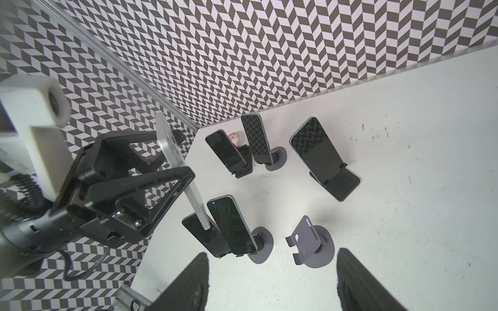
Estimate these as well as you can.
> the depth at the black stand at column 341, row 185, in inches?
Around 16.2 inches.
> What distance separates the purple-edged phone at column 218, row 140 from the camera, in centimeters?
Around 53.0 centimeters.
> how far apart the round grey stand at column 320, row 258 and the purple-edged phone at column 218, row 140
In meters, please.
Around 0.397 meters.
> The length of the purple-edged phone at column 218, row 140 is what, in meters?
Around 0.148 meters.
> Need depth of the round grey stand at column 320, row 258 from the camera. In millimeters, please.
Around 375 millimeters.
